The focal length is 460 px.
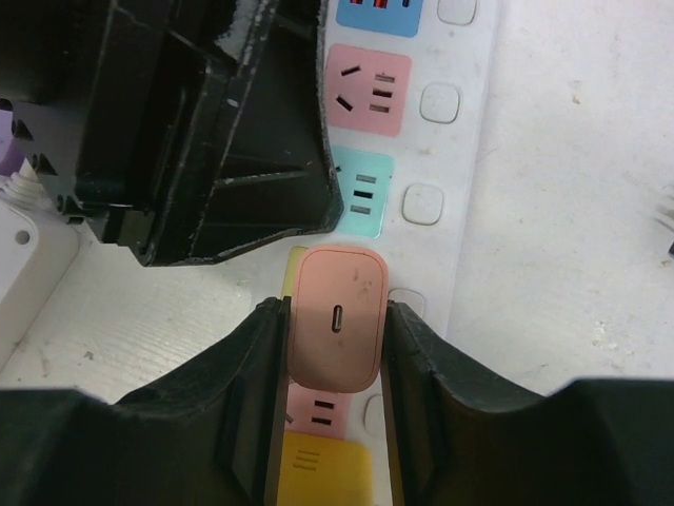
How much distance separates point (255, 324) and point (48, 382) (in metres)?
0.153

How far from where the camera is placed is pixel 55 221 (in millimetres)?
201

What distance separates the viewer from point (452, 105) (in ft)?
0.601

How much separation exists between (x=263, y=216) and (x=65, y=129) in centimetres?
6.2

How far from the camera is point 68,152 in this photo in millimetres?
92

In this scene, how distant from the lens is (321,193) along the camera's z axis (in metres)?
0.158

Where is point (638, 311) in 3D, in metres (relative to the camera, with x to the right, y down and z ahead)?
(0.139, 0.027, 0.207)

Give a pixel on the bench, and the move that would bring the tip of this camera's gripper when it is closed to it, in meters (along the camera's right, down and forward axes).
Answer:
(585, 127), offset (0.118, -0.077, 0.063)

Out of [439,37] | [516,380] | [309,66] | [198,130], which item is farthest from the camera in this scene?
[516,380]

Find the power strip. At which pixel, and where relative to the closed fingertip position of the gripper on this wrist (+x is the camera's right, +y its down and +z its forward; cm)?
(458,158), offset (5.0, -5.6, 3.3)

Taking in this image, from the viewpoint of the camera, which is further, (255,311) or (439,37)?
(439,37)

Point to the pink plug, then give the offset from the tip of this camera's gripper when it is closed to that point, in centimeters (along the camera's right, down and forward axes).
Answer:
(335, 332), offset (0.1, 0.4, -2.0)

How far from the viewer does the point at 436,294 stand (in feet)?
0.587

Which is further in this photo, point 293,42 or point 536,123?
point 536,123

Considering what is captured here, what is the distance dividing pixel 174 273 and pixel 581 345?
190mm

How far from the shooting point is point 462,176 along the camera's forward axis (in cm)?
18.2

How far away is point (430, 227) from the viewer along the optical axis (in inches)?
7.11

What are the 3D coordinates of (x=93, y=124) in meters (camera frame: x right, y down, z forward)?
(-0.046, -0.024, 0.087)

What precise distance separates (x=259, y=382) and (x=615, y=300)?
18.2 centimetres

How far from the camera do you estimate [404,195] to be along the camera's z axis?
18.1 centimetres
